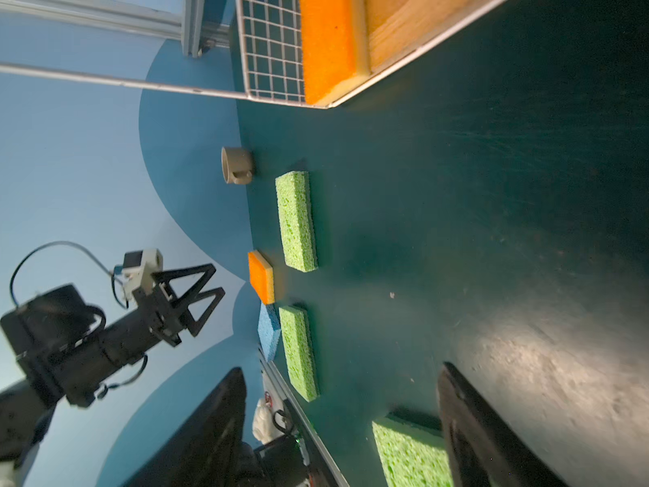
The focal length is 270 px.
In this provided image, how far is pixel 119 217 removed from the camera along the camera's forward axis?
60.7cm

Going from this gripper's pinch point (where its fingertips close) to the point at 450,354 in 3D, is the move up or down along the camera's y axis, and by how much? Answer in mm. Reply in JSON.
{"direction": "down", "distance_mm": 24}

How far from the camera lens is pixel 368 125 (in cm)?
22.1

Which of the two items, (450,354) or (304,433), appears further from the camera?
(304,433)

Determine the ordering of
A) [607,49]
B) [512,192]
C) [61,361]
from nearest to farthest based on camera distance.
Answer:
1. [607,49]
2. [512,192]
3. [61,361]

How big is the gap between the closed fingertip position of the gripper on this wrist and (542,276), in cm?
10.8

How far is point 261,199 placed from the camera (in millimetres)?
540

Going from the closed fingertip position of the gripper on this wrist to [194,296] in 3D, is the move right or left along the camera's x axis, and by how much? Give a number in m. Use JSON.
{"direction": "left", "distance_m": 0.191}

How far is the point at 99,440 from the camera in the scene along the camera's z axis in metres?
0.648

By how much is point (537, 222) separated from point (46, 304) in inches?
19.14

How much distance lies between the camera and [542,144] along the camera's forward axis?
116 mm

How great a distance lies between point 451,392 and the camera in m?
0.085

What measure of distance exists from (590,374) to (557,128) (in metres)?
0.100

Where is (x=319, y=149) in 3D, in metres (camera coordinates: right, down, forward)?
(-0.004, -0.100, 0.301)

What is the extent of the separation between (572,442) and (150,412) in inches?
31.83

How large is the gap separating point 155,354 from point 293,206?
56.2cm

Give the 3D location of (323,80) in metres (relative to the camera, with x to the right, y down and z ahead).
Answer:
(-0.001, -0.121, 0.210)

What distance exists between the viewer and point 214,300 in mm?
452

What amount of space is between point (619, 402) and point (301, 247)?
27.5 cm

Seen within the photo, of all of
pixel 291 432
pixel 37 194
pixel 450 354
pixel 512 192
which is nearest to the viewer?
pixel 512 192

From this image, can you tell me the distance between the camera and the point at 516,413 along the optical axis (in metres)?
0.150

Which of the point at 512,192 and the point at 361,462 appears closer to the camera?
the point at 512,192

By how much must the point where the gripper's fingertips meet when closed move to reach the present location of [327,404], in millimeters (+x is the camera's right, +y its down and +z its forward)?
(3, 160, 291)

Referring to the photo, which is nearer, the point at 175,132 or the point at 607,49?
the point at 607,49

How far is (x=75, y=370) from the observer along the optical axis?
0.350 m

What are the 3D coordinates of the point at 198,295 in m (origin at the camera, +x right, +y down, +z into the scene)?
(-0.192, 0.073, 0.434)

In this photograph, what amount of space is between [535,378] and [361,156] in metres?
0.183
